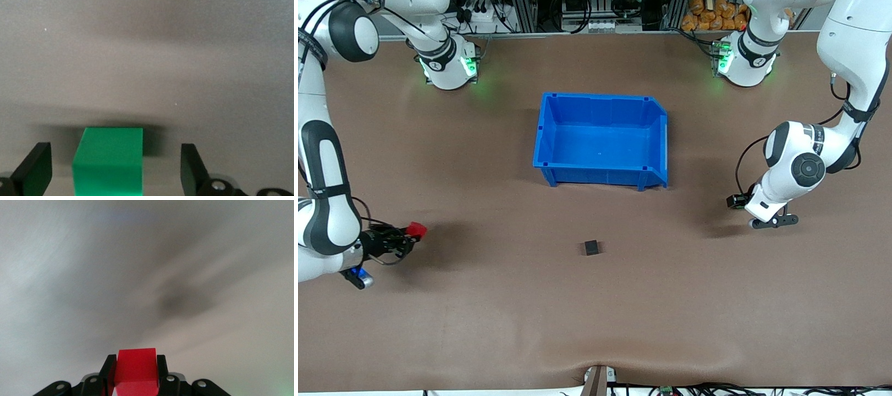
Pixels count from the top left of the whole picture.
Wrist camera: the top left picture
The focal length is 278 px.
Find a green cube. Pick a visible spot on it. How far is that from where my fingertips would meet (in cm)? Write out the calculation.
Where the fingertips would meet: pixel (115, 165), depth ≈ 16.4 cm
Green cube: pixel (109, 181), depth ≈ 13.7 cm
Ahead = object depth − fingertip depth = 13.7 − 16.4 = -2.7 cm
Right of the fingertips ≈ -0.1 cm
Down from the fingertips ≈ -0.3 cm
Straight-line distance = √(ahead² + right² + down²) = √((-2.7)² + (-0.1)² + (-0.3)²) = 2.7 cm
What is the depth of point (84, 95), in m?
0.161
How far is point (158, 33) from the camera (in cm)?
15.0
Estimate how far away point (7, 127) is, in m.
0.169
